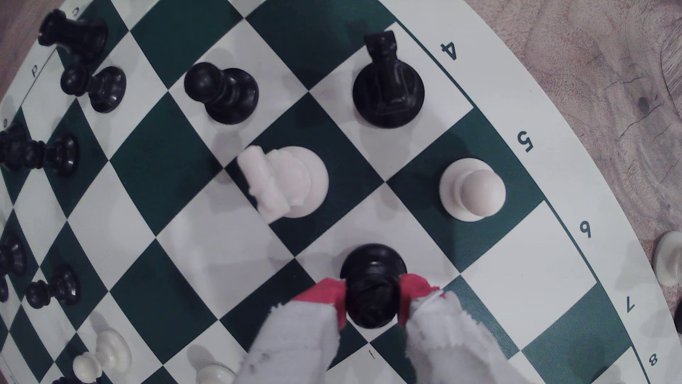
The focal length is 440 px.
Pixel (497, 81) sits 13 centimetres from the camera.
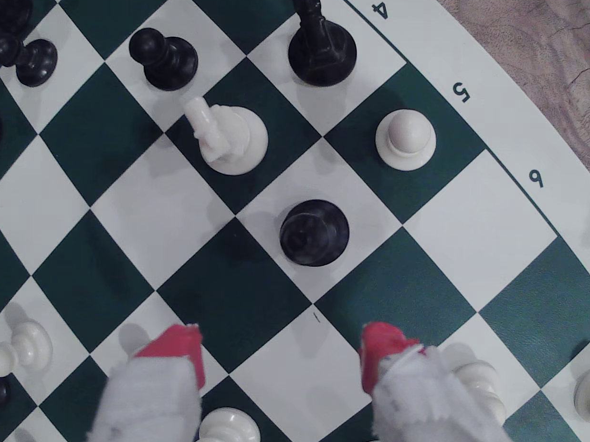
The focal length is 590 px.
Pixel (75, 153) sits 20 centimetres from the camera.
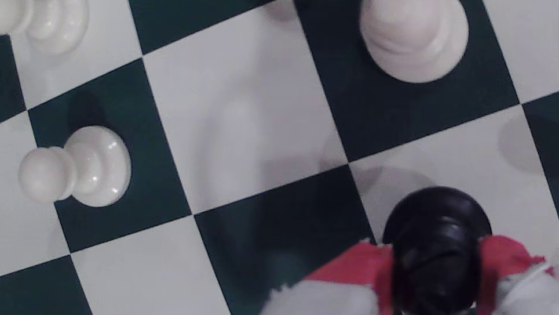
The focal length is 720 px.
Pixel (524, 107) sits 14 centimetres from the camera.
